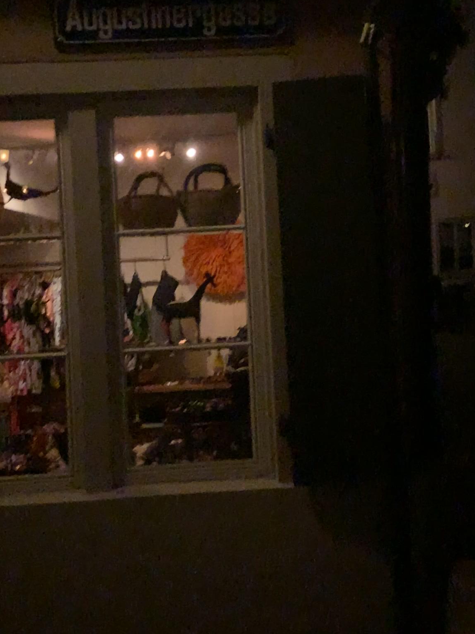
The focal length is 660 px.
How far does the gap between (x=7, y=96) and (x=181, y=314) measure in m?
1.08

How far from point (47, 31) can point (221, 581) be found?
7.23ft

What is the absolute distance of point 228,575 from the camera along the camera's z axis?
2.58m

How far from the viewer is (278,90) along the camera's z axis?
2531 mm

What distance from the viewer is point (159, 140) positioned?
4.13 metres

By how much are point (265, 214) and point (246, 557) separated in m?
1.31

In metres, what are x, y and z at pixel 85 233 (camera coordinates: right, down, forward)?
(-0.59, -0.32, 2.55)

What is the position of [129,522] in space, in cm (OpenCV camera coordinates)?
(-41, 78, 256)

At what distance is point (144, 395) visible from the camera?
2.67 metres

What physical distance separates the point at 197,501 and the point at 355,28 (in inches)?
76.3

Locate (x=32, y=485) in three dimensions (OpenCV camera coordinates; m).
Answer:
(-0.79, 0.65, 2.59)

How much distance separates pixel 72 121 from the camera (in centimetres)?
252

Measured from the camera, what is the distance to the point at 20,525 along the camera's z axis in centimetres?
253

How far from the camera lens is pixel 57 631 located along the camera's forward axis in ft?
8.34

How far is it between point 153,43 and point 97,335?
1.15 meters

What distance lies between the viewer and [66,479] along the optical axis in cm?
260

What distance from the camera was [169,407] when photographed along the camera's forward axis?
2726mm

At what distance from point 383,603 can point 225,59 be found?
218 cm
